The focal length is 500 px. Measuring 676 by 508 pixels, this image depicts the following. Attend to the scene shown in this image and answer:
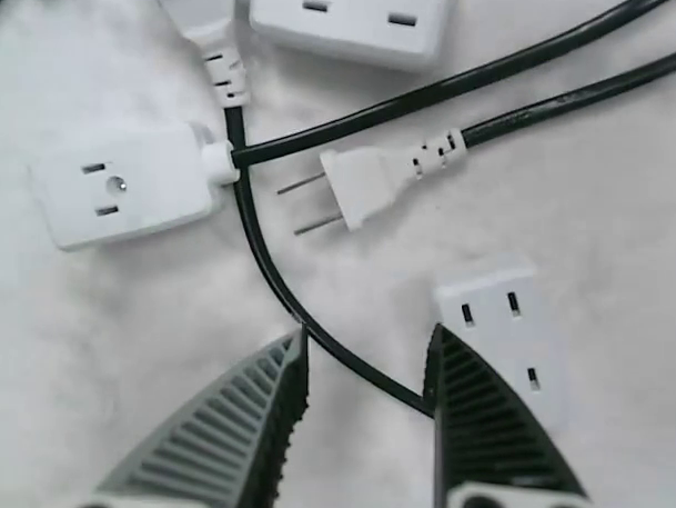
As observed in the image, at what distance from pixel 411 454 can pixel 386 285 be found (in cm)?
5.8

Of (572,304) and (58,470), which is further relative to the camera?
(58,470)

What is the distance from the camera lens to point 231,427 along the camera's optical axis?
97 mm

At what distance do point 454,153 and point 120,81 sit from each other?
9.5cm

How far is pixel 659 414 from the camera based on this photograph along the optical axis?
153 millimetres

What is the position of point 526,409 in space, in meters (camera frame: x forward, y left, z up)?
(0.105, -0.038, -0.032)

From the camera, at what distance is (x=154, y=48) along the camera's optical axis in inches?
5.39

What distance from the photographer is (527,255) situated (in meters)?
0.144

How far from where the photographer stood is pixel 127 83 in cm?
14.1

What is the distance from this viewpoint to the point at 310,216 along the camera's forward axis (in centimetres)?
14.7

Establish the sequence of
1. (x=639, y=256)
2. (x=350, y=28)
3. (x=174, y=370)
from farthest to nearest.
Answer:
1. (x=174, y=370)
2. (x=639, y=256)
3. (x=350, y=28)

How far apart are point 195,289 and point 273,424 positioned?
71 mm

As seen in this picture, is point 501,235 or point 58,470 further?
point 58,470

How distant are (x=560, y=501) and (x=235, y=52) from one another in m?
0.125

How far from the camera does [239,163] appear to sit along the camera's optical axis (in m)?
0.141

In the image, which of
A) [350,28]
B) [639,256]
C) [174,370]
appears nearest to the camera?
[350,28]

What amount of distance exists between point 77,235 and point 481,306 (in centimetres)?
11.5

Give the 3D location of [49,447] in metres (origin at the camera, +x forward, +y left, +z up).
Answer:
(0.183, 0.105, -0.070)

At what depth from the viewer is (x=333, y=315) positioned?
155mm

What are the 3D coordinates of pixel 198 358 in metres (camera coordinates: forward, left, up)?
(0.165, 0.046, -0.034)

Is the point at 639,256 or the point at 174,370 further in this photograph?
the point at 174,370

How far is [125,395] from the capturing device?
0.565ft

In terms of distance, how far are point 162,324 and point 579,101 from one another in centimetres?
13.7
